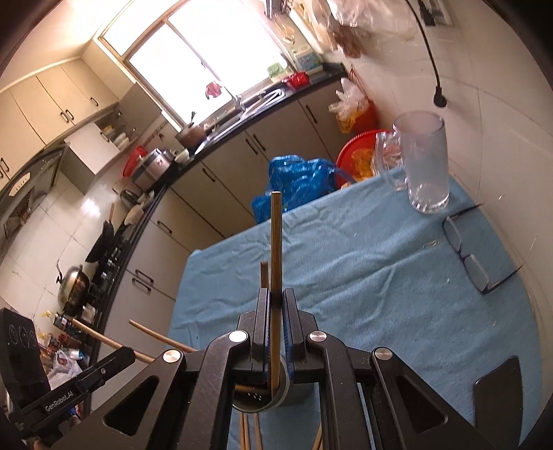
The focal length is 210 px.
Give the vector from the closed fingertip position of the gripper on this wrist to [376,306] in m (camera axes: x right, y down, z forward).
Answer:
(0.141, 0.055, 0.127)

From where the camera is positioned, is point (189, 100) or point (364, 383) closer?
point (364, 383)

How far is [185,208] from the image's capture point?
1.521 metres

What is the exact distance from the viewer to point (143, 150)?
1.543 meters

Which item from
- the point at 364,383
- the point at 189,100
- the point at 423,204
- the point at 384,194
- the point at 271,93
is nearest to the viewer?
the point at 364,383

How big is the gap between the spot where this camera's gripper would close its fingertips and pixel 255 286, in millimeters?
278

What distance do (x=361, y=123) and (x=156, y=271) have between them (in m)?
1.365

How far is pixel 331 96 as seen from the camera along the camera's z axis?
974mm

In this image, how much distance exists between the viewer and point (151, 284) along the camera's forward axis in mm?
1039

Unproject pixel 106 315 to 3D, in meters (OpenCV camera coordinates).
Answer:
(-0.783, 0.359, 0.727)

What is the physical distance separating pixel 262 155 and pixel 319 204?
97.2 centimetres

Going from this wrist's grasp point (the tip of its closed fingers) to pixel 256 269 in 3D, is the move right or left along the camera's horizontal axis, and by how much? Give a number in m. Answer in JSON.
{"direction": "left", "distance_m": 0.034}

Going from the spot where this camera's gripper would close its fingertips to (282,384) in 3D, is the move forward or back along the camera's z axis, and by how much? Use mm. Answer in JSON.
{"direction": "forward", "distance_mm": 41}

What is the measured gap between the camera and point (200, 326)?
1.344ft

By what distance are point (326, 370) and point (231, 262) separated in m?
0.436

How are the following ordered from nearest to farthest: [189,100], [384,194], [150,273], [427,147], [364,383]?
[364,383] → [427,147] → [384,194] → [150,273] → [189,100]

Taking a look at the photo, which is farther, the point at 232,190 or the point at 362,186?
the point at 232,190

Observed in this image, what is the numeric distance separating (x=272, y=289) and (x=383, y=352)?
70 mm

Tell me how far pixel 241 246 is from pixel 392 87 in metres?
0.742

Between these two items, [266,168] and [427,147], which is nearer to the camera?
[427,147]

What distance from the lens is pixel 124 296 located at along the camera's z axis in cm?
85.9

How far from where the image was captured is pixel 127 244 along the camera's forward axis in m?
1.062

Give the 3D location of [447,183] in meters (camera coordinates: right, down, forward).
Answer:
(0.275, -0.087, 0.242)

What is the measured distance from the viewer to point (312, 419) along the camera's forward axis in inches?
7.82

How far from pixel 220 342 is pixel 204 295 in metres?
0.424

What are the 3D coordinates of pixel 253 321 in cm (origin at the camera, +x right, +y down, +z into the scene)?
(-0.9, 3.8, 9.3)

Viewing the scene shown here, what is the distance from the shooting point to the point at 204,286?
48.6cm
